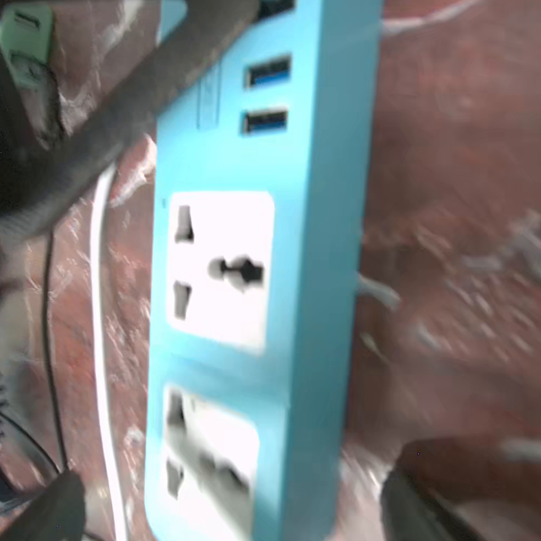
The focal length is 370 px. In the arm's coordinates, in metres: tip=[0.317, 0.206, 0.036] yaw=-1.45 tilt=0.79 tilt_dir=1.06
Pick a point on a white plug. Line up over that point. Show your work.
White plug: at (220, 226)
Going straight down, the gripper lands at: (234, 488)
Offset right in the image ≈ 0.000 m
Offset up in the image ≈ 0.061 m
Image right, in the arm's axes = (cos(yaw), sin(yaw)) = (cos(-1.45), sin(-1.45)) = (0.121, -0.993)
Image up, in the arm's axes = (-sin(yaw), cos(yaw)) = (0.993, 0.121)
Move = offset right · image right + offset up · image up = 0.000 · (0.121, -0.993) + 0.061 · (0.993, 0.121) = (0.061, 0.007) m
Goal = tip + move = (0.317, 0.206) + (0.061, 0.007) = (0.378, 0.213) m
Distance to move = √(0.061² + 0.007²) = 0.061 m
Lined up already (within 0.02 m)? 0.061 ≥ 0.02, so no
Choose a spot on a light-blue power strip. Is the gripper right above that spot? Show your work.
Light-blue power strip: at (264, 135)
Going straight down, the gripper lands at: (234, 488)
Offset right in the image ≈ 0.013 m
Offset up in the image ≈ 0.079 m
Image right, in the arm's axes = (cos(yaw), sin(yaw)) = (cos(-1.45), sin(-1.45)) = (0.121, -0.993)
Image up, in the arm's axes = (-sin(yaw), cos(yaw)) = (0.993, 0.121)
Move = offset right · image right + offset up · image up = 0.013 · (0.121, -0.993) + 0.079 · (0.993, 0.121) = (0.080, -0.003) m
Goal = tip + move = (0.317, 0.206) + (0.080, -0.003) = (0.397, 0.203) m
Distance to move = √(0.080² + (-0.003)²) = 0.080 m
Lined up (within 0.02 m)? 0.080 ≥ 0.02, so no
